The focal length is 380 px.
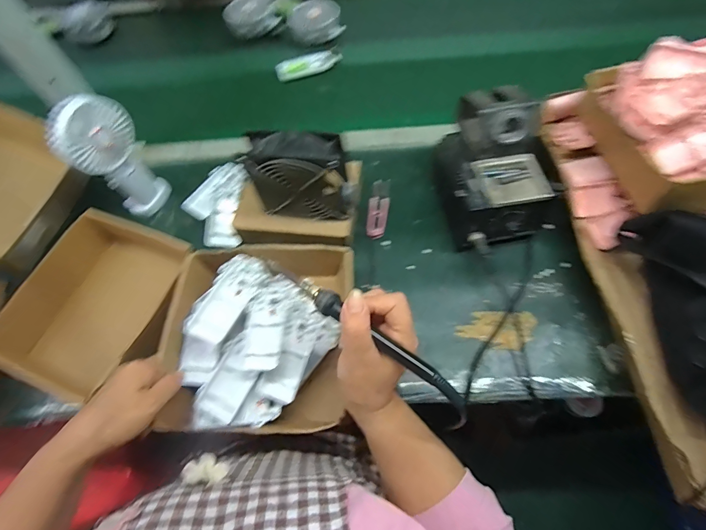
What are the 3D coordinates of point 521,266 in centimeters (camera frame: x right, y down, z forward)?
(23.2, 0.2, 52.1)

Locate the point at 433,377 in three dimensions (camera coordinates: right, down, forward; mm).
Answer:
(64, 89, 302)

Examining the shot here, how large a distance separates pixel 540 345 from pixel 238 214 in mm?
432

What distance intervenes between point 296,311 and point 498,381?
25.6 cm

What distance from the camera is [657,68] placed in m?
0.498

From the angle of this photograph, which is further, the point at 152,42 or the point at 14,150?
the point at 152,42

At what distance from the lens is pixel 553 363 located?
0.463m

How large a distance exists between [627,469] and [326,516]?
0.979 metres

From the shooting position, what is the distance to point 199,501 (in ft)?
0.983

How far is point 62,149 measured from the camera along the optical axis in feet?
1.476

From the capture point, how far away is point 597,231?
523mm

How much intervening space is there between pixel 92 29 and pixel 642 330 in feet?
3.655

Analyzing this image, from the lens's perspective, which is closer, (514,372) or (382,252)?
(514,372)

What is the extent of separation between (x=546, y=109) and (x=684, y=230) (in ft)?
0.867

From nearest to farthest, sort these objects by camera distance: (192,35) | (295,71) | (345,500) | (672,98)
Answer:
(345,500) < (672,98) < (295,71) < (192,35)

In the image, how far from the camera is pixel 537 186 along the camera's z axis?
461mm

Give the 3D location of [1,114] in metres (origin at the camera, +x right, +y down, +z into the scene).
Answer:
(-0.527, -0.226, 0.570)

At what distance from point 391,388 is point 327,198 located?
0.255 metres

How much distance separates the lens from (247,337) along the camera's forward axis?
1.400ft

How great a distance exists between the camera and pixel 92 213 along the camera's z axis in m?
0.520

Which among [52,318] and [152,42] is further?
[152,42]

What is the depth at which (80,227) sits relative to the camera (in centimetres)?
51.6

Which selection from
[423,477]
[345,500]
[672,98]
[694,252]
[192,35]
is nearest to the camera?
[345,500]
